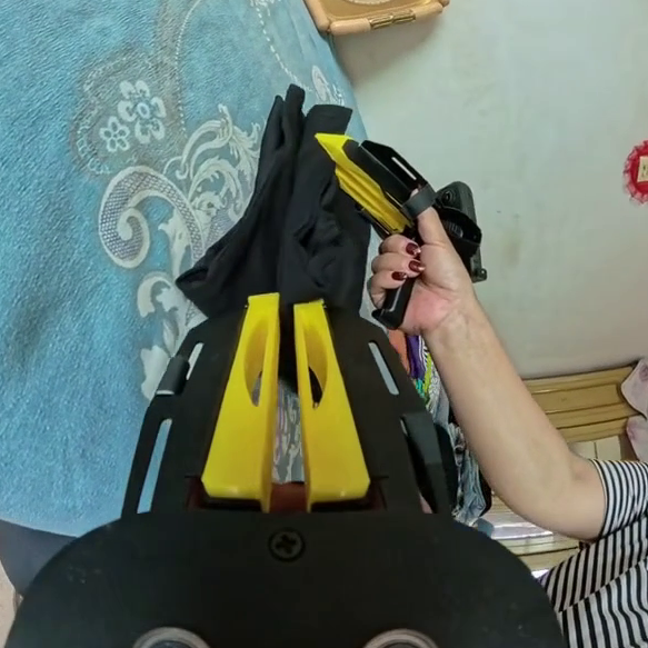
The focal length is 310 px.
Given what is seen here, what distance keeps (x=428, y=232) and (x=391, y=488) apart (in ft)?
0.868

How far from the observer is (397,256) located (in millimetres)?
296

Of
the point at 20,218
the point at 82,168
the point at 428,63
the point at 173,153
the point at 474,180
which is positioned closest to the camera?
the point at 20,218

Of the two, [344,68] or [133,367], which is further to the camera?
[344,68]

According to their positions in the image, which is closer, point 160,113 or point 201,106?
point 160,113

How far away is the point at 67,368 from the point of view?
0.116 m

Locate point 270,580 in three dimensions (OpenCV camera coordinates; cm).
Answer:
(-0.8, 4.5, 4.3)

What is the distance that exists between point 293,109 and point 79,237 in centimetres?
35.3

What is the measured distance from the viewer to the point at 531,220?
48.91 inches

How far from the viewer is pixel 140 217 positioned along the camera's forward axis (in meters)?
0.166

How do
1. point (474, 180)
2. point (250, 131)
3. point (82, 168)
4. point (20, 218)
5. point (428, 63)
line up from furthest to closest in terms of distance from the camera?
point (474, 180), point (428, 63), point (250, 131), point (82, 168), point (20, 218)

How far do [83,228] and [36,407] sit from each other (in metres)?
0.094

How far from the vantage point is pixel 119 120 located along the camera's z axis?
5.59 inches

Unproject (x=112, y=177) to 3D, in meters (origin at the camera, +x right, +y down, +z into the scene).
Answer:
(-0.121, -0.086, 0.142)

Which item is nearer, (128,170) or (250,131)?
(128,170)

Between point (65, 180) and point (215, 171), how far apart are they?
14.8 centimetres

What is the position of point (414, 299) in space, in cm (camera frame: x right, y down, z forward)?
(9.2, -2.4, 31.1)

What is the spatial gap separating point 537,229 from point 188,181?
158.7 centimetres

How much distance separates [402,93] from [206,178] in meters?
1.053

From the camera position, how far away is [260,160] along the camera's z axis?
314mm

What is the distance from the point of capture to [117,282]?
0.490 feet

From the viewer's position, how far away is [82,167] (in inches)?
4.80

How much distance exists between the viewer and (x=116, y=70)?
0.132 meters
